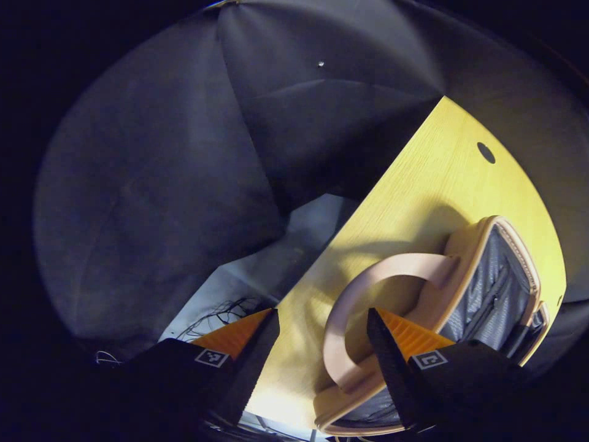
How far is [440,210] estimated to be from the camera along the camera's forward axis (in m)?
0.197

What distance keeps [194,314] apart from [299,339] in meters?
0.875

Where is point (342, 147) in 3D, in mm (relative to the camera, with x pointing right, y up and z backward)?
(129, 242, -514)

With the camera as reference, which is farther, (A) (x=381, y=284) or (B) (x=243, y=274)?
(B) (x=243, y=274)

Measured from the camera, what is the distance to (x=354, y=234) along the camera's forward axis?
0.186 m

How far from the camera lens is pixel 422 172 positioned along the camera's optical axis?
211 mm

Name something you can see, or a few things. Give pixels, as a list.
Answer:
- suitcase (488, 294)

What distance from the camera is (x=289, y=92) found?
0.333m

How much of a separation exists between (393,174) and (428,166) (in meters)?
0.068

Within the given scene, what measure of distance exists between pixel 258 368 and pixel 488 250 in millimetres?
228

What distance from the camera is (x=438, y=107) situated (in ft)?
0.839

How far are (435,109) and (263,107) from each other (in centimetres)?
35.3

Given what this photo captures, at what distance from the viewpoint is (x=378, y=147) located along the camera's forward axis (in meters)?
0.515

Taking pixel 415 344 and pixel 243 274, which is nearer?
pixel 415 344

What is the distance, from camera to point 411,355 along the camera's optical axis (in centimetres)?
5.9

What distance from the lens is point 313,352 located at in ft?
0.497

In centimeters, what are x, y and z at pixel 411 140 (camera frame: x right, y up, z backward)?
(16.6, 13.7, -22.7)

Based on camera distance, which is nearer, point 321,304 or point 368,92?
point 321,304
